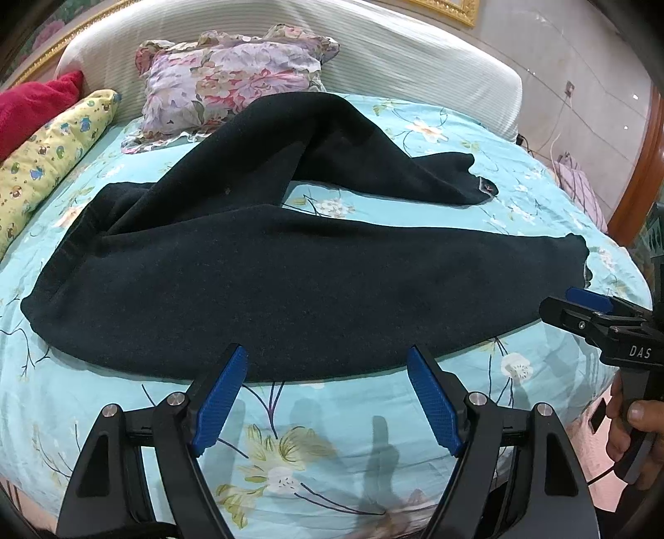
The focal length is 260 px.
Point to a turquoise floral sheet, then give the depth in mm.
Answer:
(316,448), 124 mm

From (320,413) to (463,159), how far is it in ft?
1.324

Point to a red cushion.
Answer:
[32,103]

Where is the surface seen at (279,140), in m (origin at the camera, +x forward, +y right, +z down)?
(0.245, -0.052, -0.150)

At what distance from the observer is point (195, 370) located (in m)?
0.139

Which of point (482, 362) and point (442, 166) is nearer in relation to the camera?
point (482, 362)

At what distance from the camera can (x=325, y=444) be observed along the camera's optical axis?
126mm

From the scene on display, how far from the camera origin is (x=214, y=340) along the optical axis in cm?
15.3

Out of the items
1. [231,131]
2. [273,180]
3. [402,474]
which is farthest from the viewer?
[273,180]

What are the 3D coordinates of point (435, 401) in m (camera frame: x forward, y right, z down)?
(0.082, 0.041, 0.046)

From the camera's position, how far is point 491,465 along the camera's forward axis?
0.043 metres

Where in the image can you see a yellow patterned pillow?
(45,162)

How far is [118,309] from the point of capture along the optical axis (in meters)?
0.150

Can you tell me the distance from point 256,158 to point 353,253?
0.144m

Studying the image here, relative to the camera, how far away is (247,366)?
0.149 metres

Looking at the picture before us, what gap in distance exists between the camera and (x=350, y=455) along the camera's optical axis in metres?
0.122

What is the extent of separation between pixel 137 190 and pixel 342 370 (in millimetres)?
257

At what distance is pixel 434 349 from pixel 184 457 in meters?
0.166

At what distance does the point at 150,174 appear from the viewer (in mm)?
291

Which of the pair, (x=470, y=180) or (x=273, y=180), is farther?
(x=470, y=180)

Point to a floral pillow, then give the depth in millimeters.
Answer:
(232,82), 343 millimeters
